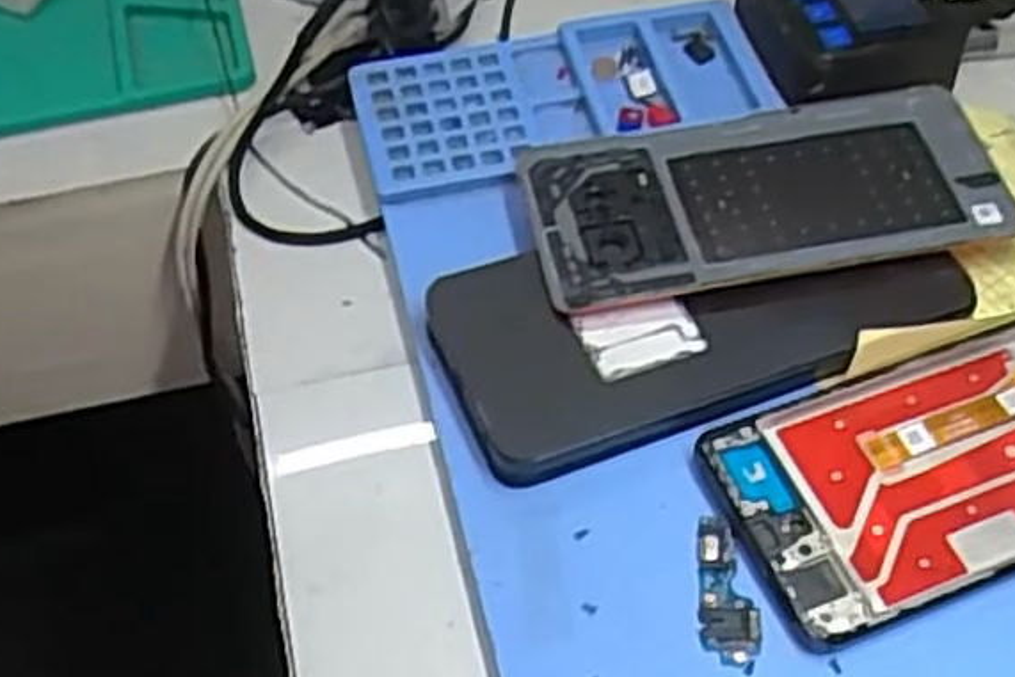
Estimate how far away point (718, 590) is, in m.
0.330
